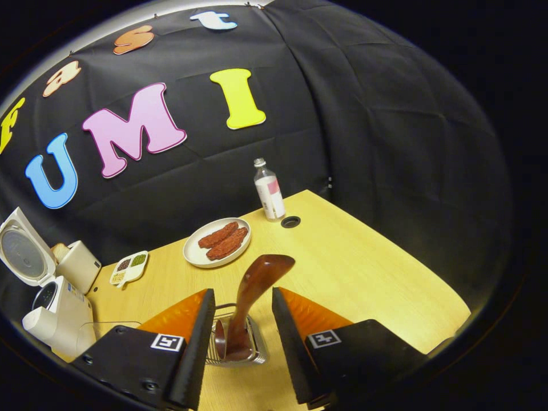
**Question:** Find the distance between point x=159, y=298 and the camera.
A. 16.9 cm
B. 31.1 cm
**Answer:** B.

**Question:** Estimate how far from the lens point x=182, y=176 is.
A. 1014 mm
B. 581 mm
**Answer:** B.

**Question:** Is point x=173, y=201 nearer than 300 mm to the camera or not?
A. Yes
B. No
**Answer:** B.

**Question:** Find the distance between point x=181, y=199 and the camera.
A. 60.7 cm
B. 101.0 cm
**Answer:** A.

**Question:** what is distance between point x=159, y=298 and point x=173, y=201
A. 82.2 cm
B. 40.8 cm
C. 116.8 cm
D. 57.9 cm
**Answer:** B.

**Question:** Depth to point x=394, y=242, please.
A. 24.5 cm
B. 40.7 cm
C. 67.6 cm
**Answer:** C.

